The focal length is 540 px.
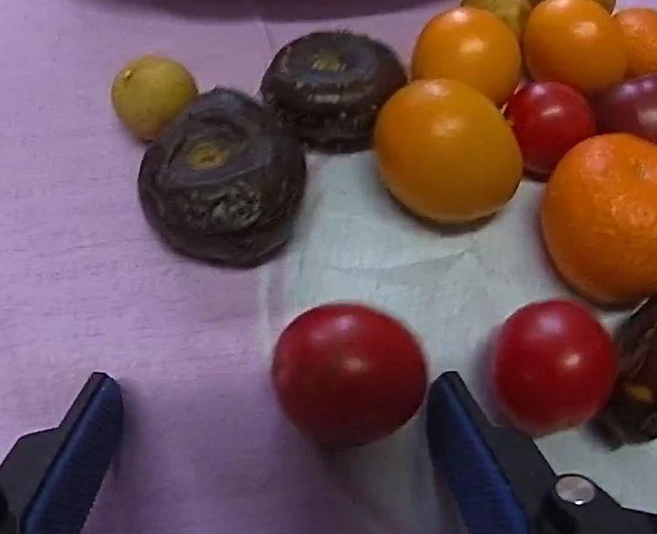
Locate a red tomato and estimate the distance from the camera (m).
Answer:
(349, 374), 0.100 m

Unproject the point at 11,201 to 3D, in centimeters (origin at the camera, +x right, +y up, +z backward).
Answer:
(-9.4, 1.9, -14.0)

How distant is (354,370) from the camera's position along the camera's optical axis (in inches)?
3.93

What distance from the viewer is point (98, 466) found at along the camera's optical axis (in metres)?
0.097

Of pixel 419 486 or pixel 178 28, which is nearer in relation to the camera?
pixel 419 486

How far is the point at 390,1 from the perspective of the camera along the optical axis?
0.638 ft

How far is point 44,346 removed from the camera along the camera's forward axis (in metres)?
0.121

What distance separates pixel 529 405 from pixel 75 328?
109mm

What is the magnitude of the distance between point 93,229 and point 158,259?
2.2cm

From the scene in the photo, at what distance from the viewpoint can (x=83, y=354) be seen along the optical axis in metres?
0.122

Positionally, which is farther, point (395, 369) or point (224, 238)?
point (224, 238)

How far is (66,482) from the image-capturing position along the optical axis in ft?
0.261

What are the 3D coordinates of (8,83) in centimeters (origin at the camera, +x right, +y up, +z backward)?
(-11.5, 6.7, -16.3)

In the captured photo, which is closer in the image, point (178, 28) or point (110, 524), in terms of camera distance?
point (110, 524)

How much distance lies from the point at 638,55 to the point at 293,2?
13.1 centimetres

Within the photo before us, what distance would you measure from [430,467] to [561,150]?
0.310 ft

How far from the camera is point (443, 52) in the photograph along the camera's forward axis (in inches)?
5.72

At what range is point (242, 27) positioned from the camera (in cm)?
18.1
